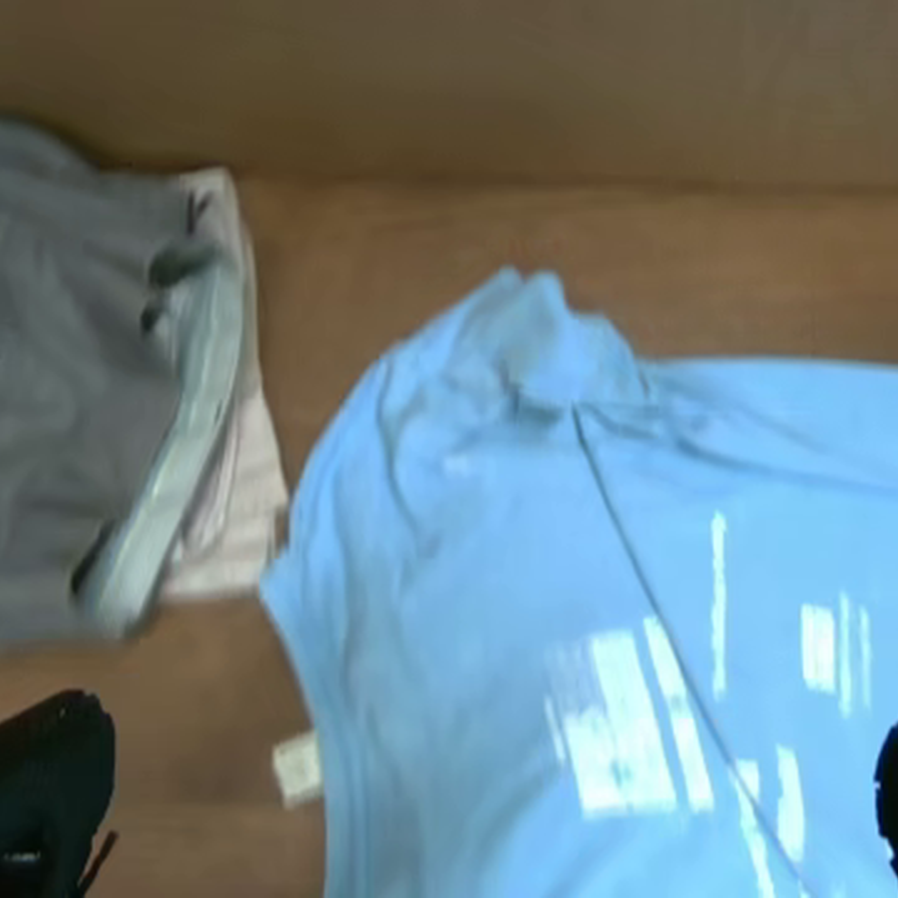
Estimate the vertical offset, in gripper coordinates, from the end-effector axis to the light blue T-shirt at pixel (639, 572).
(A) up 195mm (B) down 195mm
B

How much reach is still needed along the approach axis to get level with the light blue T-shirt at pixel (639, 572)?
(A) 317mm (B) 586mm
A

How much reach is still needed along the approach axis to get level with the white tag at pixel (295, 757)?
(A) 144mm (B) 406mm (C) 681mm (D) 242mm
D

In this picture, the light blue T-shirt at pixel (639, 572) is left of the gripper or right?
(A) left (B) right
B

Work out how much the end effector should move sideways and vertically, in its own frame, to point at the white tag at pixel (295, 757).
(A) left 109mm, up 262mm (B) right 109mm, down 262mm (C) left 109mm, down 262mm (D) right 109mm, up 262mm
C

